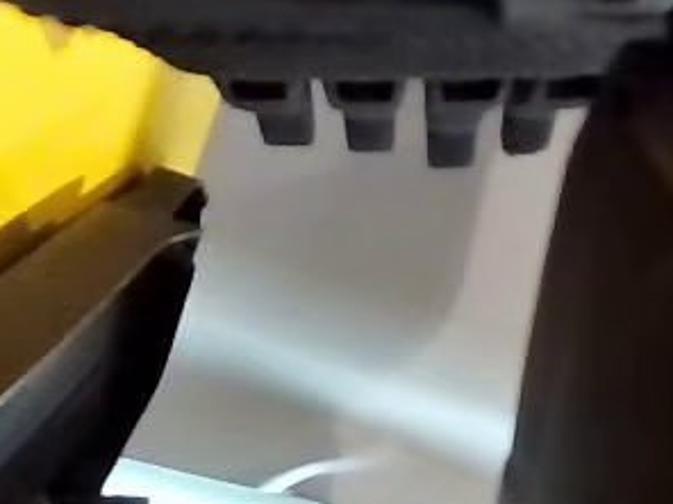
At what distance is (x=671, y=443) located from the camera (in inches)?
1.84

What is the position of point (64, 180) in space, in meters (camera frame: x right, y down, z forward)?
(-0.076, -0.021, 0.203)

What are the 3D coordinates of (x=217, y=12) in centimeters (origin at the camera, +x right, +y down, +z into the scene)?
(-1.0, -2.1, 6.0)

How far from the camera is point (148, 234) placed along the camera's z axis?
8.24 inches

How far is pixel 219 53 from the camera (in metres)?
0.070

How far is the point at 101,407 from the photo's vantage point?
0.746ft

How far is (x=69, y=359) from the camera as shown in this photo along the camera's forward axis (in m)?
0.205

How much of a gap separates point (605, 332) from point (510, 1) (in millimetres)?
31

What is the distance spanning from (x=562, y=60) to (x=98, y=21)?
4.4 centimetres

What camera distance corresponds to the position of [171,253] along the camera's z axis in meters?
0.226

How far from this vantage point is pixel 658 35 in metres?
0.057

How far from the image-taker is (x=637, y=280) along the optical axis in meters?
0.049

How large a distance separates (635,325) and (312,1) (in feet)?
0.127

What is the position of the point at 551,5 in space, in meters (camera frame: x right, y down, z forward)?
(0.019, -0.022, 0.058)

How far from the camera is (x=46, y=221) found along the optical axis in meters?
0.197

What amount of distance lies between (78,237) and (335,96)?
114mm
